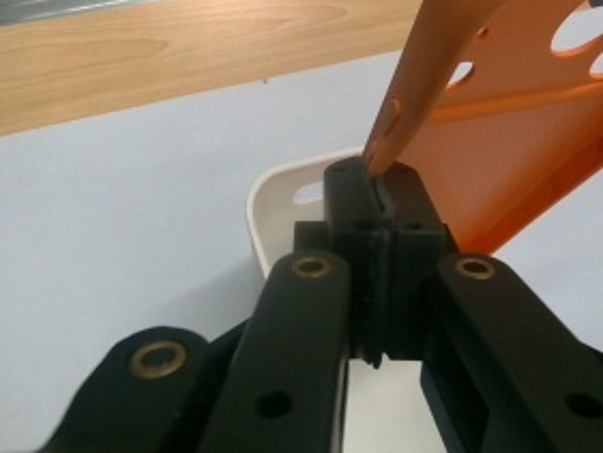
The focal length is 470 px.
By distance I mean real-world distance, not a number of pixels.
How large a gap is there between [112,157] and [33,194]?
0.158 ft

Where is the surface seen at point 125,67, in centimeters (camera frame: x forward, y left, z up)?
(33.7, 12.3, 11.2)

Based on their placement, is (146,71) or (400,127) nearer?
(400,127)

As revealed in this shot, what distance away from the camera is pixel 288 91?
1.056 ft

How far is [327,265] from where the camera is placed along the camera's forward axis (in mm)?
82

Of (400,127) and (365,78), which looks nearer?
(400,127)

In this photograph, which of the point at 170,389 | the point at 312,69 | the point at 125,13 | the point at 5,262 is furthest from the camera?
the point at 125,13

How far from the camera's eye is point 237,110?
0.312 meters

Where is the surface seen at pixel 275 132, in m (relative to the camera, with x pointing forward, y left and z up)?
(0.310, 0.016, 0.062)

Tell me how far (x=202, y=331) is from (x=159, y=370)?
20.6 cm

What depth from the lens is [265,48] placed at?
356 millimetres

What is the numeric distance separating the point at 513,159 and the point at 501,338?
0.333 feet

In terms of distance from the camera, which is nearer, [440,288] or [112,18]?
[440,288]

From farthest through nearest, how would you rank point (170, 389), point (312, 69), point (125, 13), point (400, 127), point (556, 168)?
point (125, 13) > point (312, 69) > point (556, 168) > point (400, 127) > point (170, 389)

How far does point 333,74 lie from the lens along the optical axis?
330 mm

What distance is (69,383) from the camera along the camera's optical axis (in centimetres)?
24.7

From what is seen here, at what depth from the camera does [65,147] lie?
29.0cm

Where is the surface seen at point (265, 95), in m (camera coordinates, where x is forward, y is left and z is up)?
(0.319, 0.024, 0.088)

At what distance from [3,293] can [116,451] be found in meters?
0.251

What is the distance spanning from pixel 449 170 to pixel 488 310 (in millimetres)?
81

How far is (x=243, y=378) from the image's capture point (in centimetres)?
5.7

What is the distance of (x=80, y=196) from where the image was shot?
281mm

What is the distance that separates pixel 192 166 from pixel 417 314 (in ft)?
0.760
